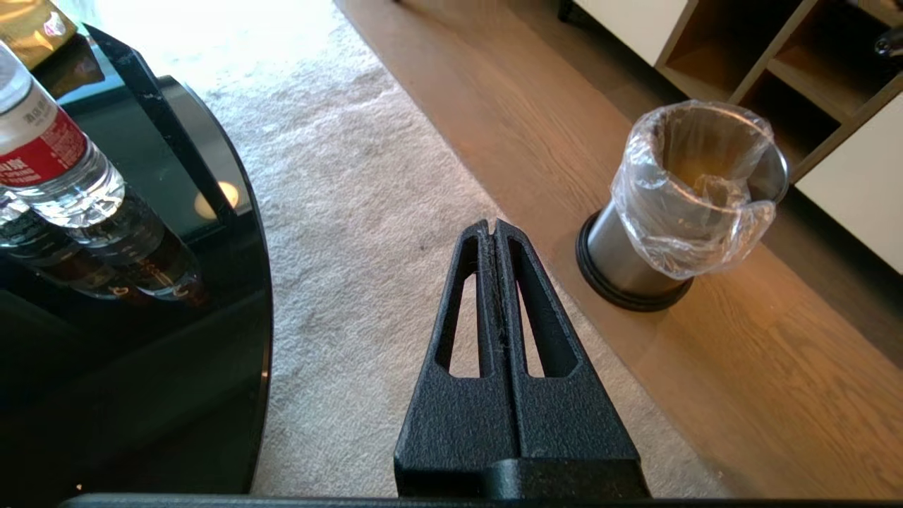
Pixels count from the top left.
Q1. is a 400 mm opening between the fingers wide enough for the trash bin seen at (685, 219)? (yes/no)
A1. Yes.

Q2. Left or right: in which direction does the trash bin seen at (685, 219) need to move to be horizontally centred, with the camera kept still?
A2. Left.

